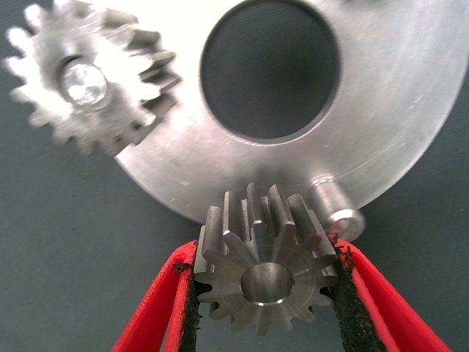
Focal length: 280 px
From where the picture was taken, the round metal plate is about 10.1 cm away.
